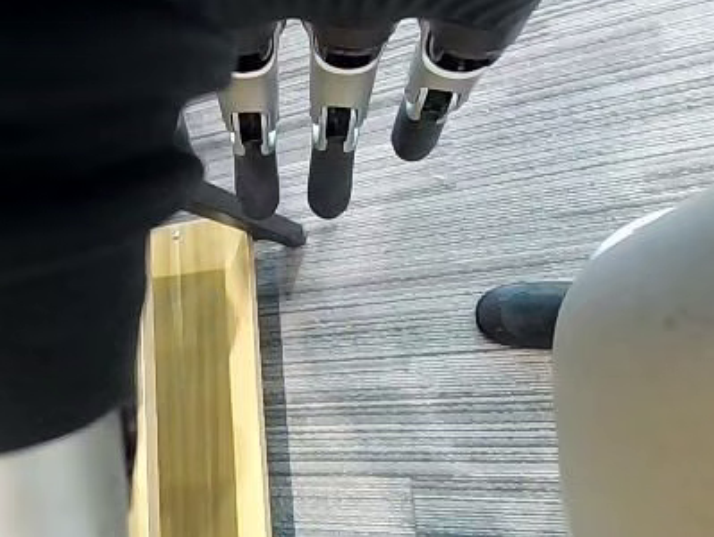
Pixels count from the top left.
Camera distance of the wooden board located at column 199, row 414 in cm? Leave out the unit. -> 54.8
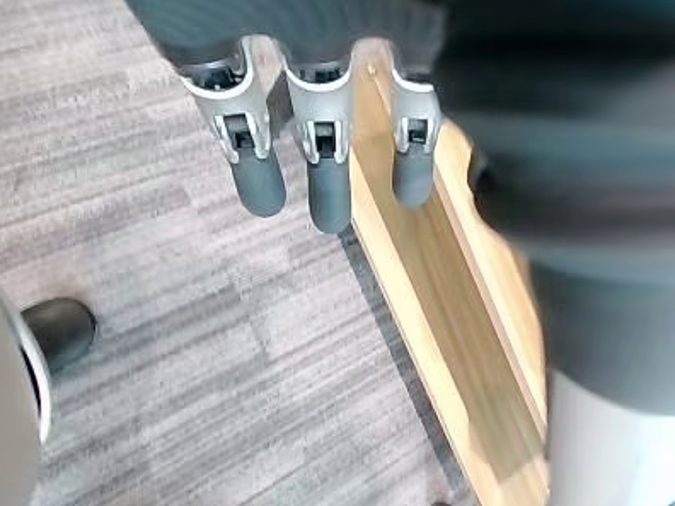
Camera distance of the carpet located at column 145, row 292 in cm? Leave out the unit. -> 53.9
